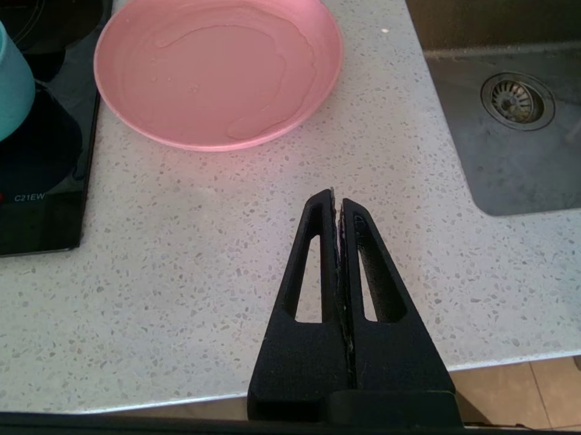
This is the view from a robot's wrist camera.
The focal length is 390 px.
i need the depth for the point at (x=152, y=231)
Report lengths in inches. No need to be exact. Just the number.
11
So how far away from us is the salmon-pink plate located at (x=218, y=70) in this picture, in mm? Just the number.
355
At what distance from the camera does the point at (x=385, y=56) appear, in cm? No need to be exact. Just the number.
37
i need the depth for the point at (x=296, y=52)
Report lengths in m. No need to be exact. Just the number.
0.36
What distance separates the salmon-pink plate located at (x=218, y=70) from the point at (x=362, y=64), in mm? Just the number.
132
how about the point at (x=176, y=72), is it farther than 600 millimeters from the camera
no
